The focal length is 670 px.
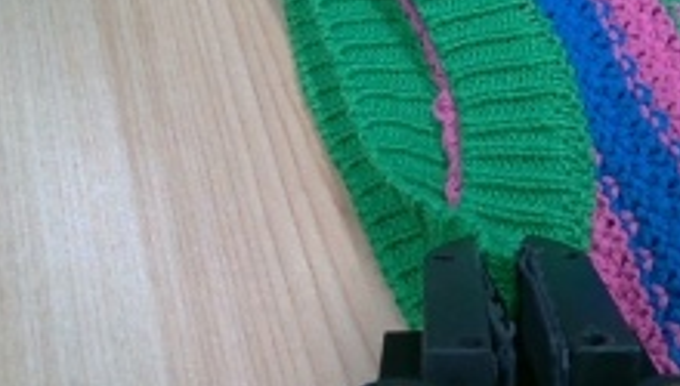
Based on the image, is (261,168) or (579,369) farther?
(261,168)

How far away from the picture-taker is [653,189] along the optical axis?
0.095m

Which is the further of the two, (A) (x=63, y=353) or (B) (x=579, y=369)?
(A) (x=63, y=353)

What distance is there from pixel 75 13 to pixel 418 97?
0.276ft

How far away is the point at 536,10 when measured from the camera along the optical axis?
0.367ft

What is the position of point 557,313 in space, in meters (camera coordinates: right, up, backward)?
(0.024, -0.013, -0.072)

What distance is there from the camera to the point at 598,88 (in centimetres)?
10.0

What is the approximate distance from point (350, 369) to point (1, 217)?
7.1 centimetres

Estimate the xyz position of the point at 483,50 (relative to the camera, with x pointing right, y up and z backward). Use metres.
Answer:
(0.024, 0.023, -0.110)

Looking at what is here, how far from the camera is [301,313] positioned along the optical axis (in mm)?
120

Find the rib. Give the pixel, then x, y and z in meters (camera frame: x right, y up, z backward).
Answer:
(474,109), at (0.021, 0.013, -0.104)

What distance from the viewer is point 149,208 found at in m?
0.133

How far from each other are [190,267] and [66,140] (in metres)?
0.038

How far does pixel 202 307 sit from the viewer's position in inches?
4.81

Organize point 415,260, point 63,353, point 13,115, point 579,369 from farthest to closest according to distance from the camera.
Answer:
point 13,115
point 63,353
point 415,260
point 579,369

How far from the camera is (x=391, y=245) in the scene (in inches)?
4.06

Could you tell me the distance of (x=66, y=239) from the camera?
0.131m

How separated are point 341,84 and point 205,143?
3.5cm
